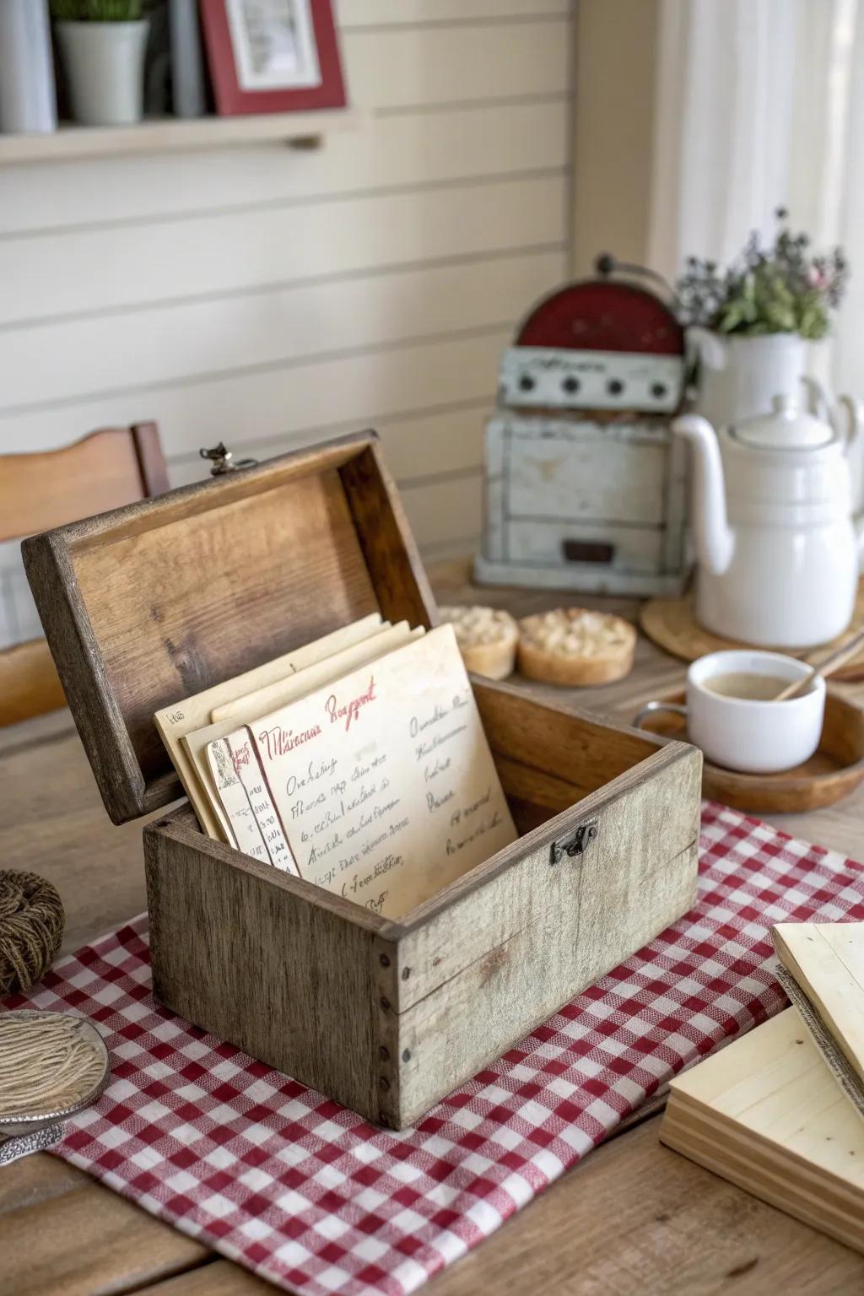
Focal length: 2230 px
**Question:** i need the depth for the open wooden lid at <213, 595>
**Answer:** I'd say 111.0cm.

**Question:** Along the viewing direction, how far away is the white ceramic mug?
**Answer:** 119.2cm from the camera.

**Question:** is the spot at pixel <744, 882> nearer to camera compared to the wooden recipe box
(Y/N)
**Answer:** N.

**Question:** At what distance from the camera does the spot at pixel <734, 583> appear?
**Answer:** Estimated at 139.6cm.

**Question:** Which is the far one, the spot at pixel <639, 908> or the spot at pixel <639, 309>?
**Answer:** Farther: the spot at pixel <639, 309>

